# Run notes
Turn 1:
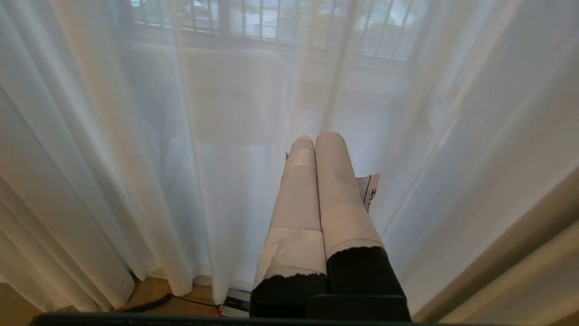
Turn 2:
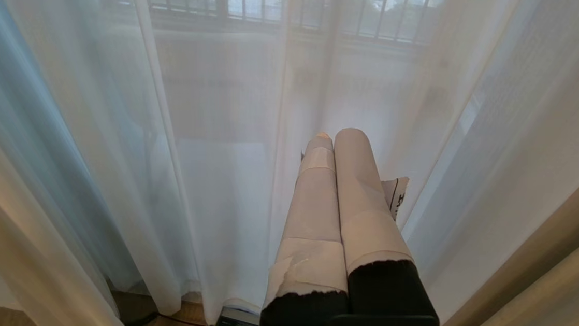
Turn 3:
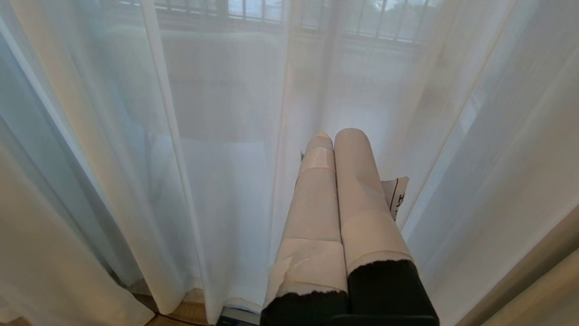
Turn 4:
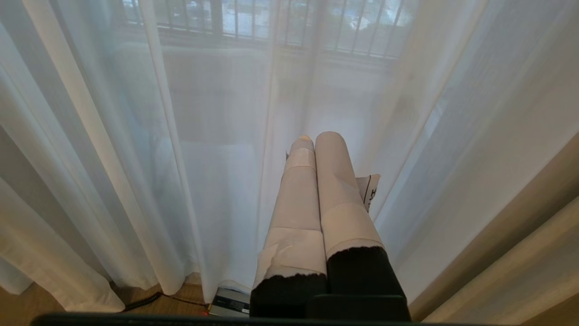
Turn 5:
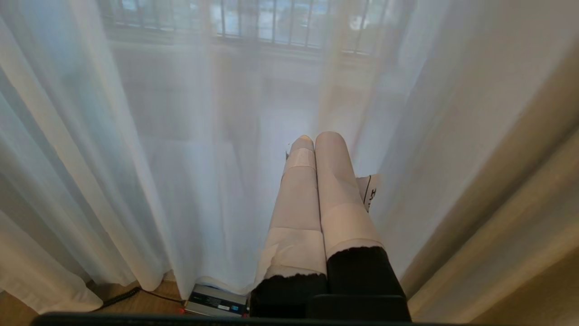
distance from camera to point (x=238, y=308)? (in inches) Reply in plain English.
Estimated at 40.8 in.

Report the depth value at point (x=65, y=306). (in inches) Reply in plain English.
Point (x=65, y=306) sits about 39.1 in away.

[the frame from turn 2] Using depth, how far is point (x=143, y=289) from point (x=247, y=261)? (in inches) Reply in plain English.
Just about 16.2 in.

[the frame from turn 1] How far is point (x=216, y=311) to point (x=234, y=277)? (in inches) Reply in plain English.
Looks like 6.6 in.

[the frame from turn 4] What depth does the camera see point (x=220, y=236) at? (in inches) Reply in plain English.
Roughly 34.1 in.

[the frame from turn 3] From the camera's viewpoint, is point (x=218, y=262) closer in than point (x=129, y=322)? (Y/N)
Y

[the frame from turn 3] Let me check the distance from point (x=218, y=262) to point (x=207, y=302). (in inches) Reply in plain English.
It's about 5.8 in.

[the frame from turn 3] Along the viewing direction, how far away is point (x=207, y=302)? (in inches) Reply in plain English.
Close to 37.6 in.

